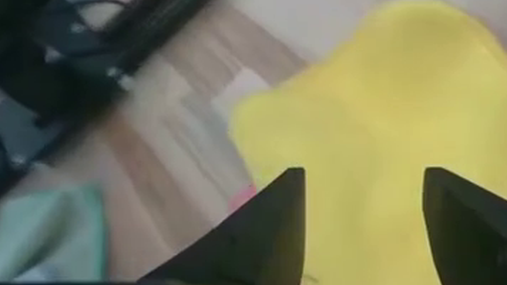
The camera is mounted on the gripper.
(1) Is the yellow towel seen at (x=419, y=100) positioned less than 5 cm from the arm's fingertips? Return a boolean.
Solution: false
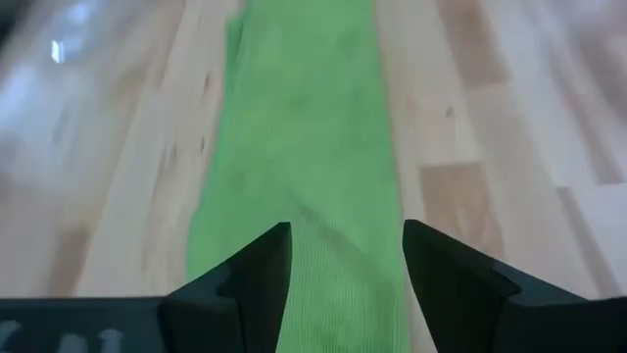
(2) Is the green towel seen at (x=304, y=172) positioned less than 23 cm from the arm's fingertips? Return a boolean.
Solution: true
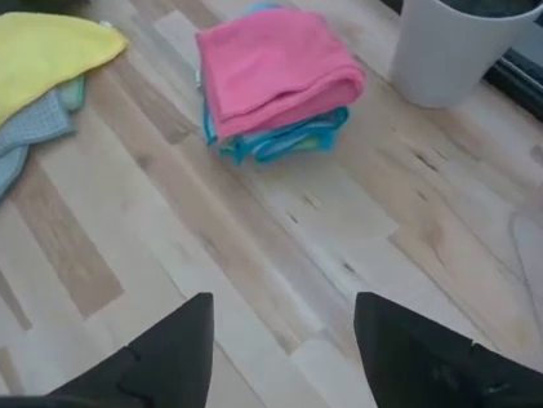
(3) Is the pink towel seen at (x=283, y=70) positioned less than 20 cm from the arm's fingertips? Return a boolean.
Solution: false
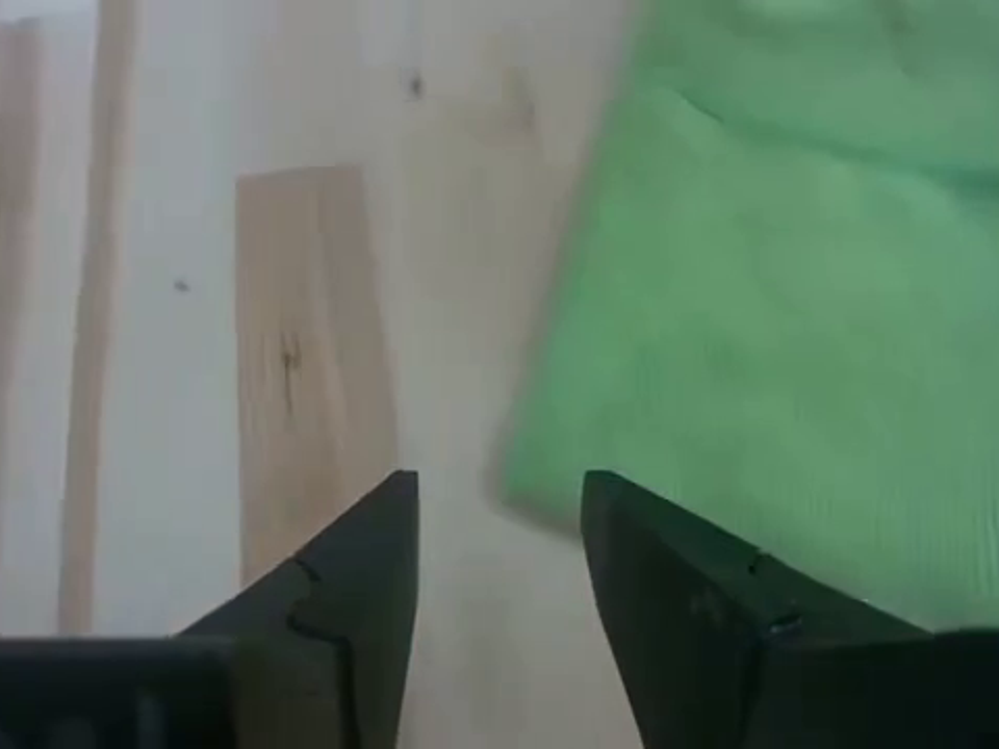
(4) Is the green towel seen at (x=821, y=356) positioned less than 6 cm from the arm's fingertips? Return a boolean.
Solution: false
